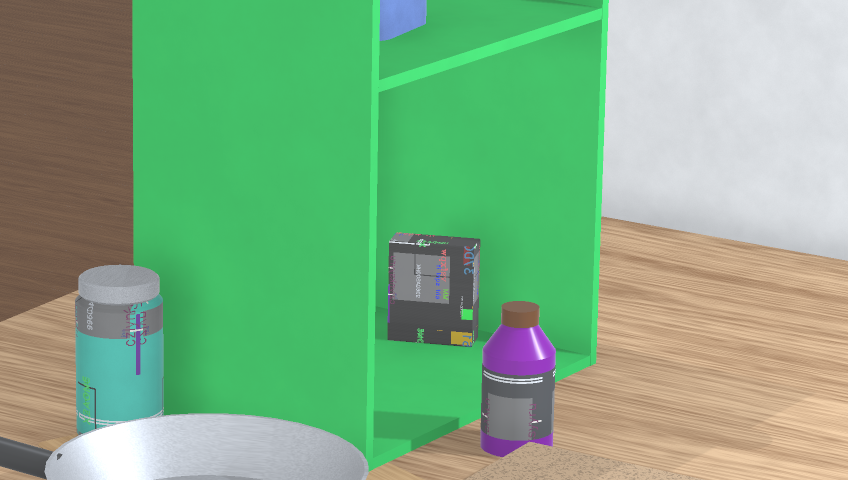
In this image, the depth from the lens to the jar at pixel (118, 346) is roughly 2.69 meters.
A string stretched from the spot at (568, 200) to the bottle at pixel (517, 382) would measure 0.26 meters.
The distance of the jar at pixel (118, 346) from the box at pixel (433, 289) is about 0.36 meters.
